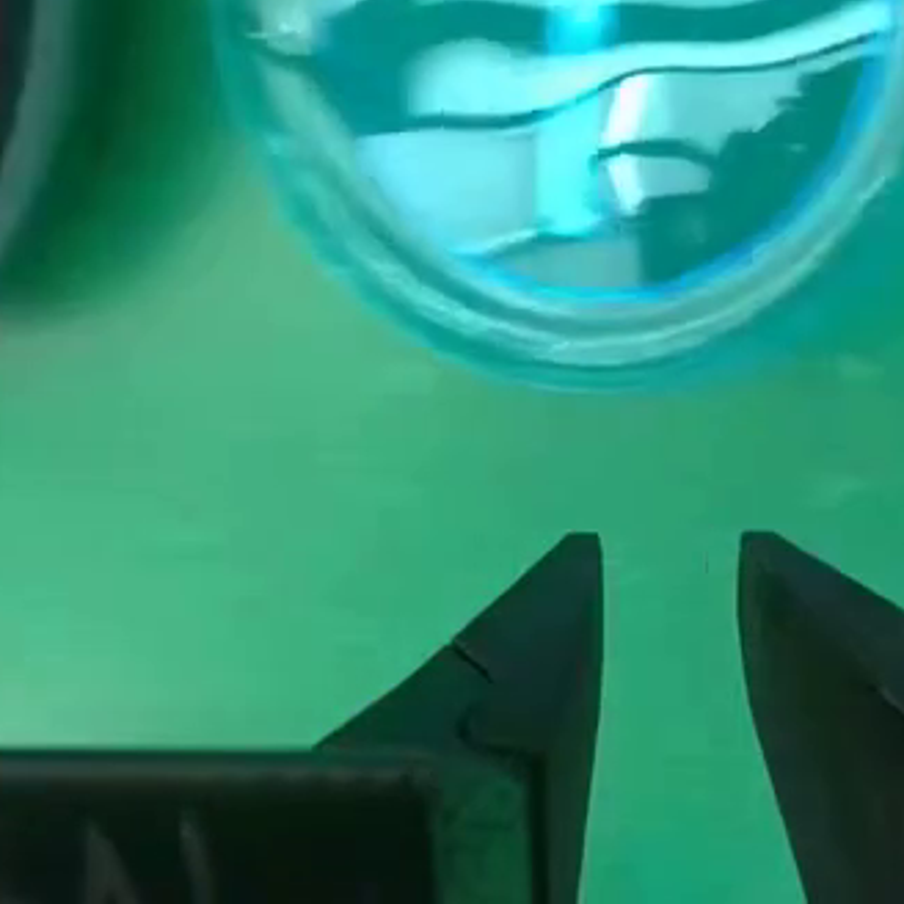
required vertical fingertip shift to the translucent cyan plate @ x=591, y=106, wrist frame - Up 5.0 centimeters.
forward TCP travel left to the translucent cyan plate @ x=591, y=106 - 10.4 centimeters.
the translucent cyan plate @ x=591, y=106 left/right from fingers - Left 0.9 centimeters.
